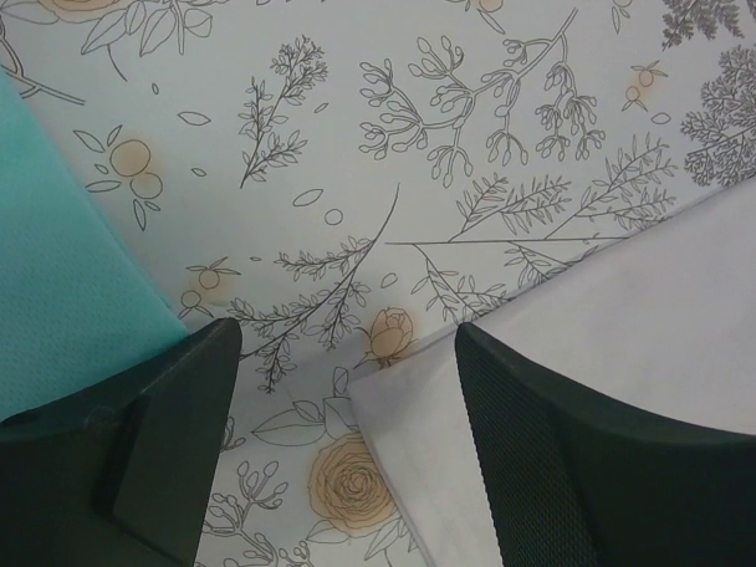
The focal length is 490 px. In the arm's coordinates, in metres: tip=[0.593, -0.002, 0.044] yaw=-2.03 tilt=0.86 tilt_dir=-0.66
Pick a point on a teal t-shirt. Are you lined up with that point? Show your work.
Teal t-shirt: pixel (35, 256)
Going straight down, the gripper lands at: (328, 320)
Gap right in the image ≈ -0.080 m
Gap up in the image ≈ 0.023 m
Image right, in the arm's axes = (cos(yaw), sin(yaw)) = (cos(-2.03), sin(-2.03)) = (-0.443, -0.896)
Image up, in the arm's axes = (-sin(yaw), cos(yaw)) = (0.896, -0.443)
Move = gap right × image right + gap up × image up = -0.080 × (-0.443, -0.896) + 0.023 × (0.896, -0.443) = (0.056, 0.061) m
Goal = tip + move = (0.593, -0.002) + (0.056, 0.061) = (0.649, 0.059) m
Distance to move = √(0.056² + 0.061²) = 0.083 m
Lined up (within 0.02 m)? 0.083 ≥ 0.02, so no
